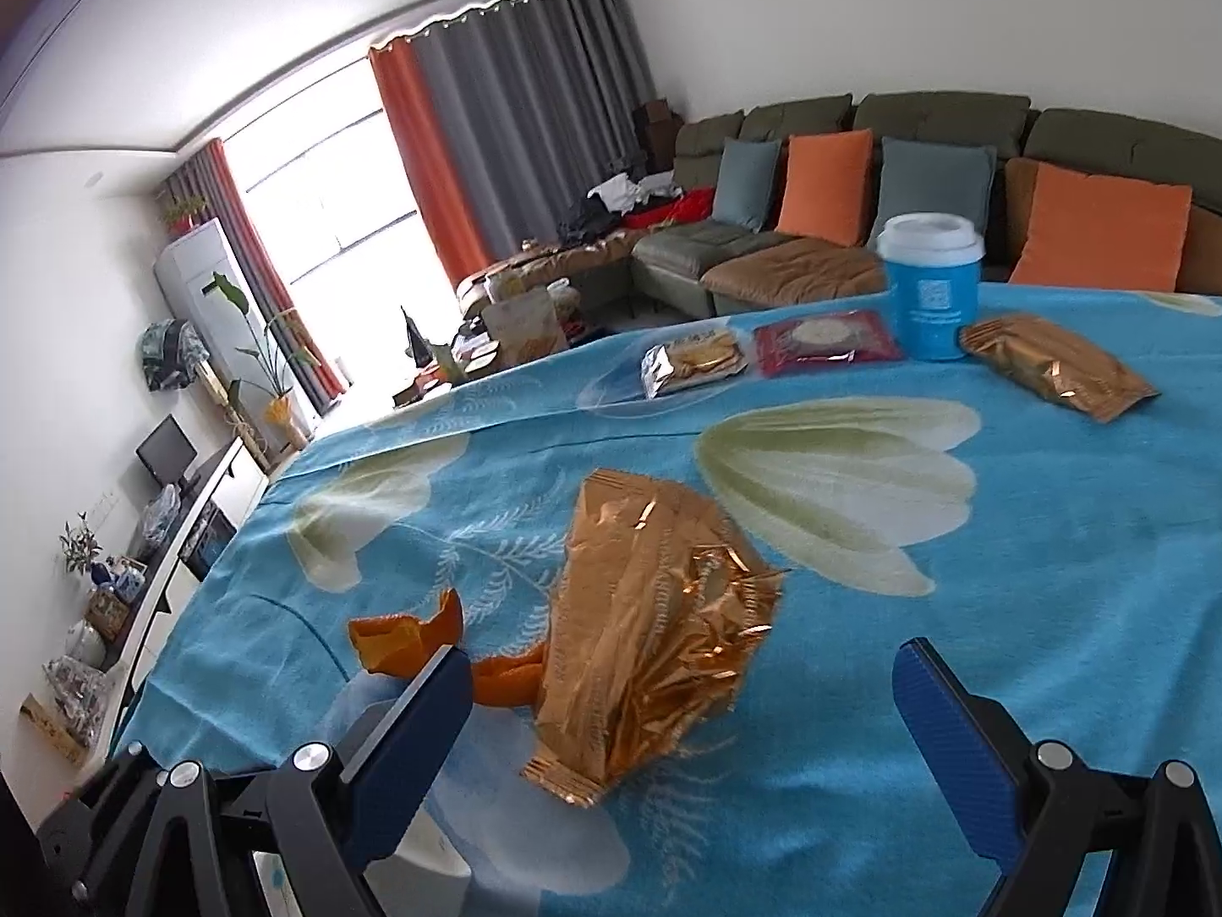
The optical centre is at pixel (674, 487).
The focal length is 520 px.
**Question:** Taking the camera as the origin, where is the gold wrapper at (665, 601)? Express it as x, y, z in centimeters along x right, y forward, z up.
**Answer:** [-0.5, 14.7, -2.7]

